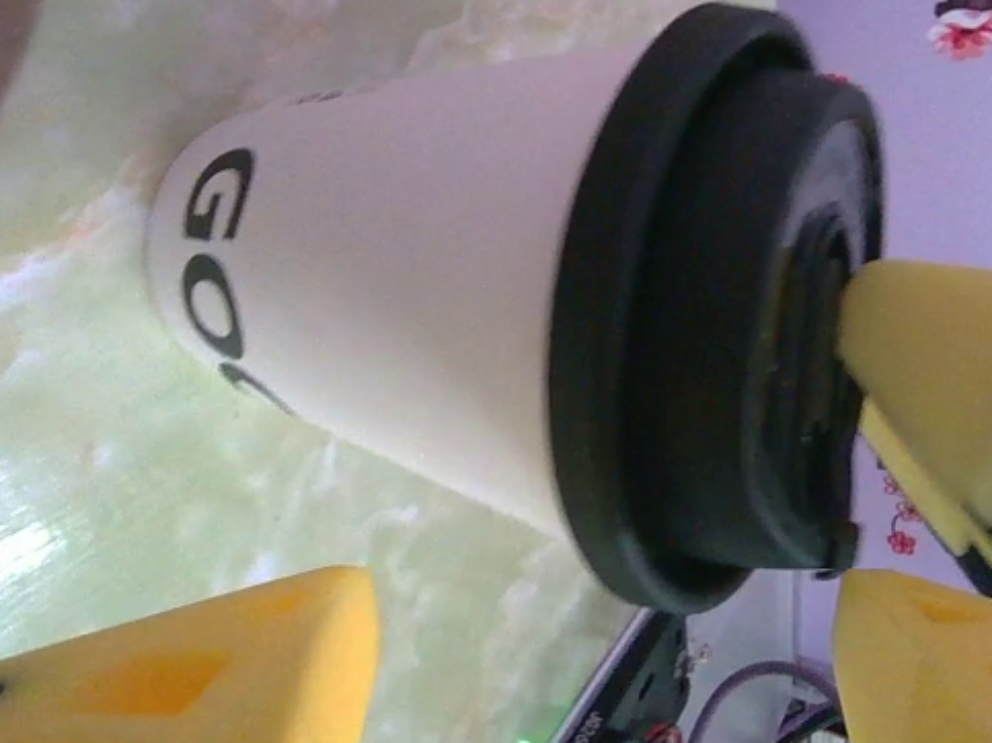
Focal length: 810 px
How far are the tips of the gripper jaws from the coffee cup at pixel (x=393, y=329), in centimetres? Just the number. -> 4.2
